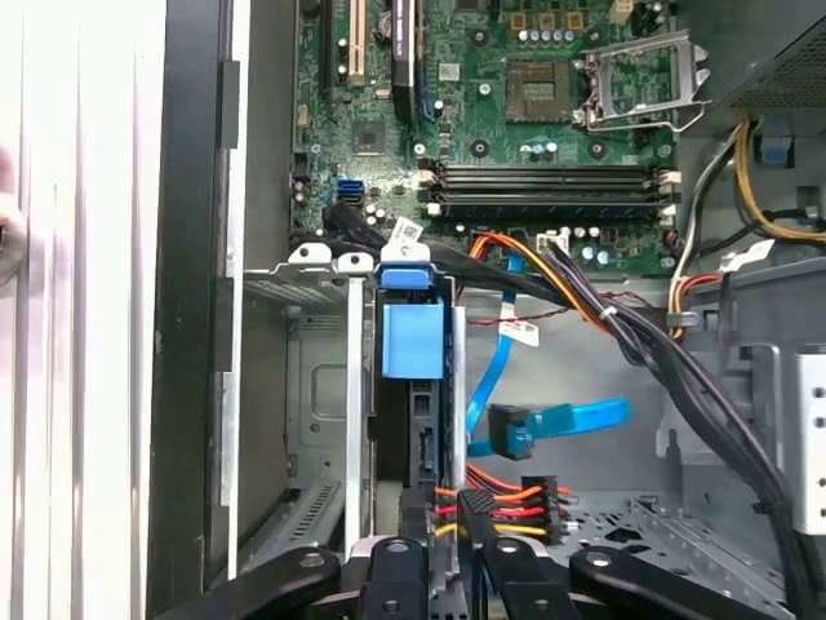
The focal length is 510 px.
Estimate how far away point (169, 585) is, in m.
0.161
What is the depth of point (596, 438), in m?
0.333
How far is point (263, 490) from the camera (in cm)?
26.6
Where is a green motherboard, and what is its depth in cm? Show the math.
Location: (478, 57)
Edge pixels: (294, 138), (671, 138)
Size in the image = 671 − 294 = 377 px
Physical size ≈ 24.1 cm
Distance = focal length × physical size ÷ size in the image = 510 × 24.1 ÷ 377 = 32.6 cm
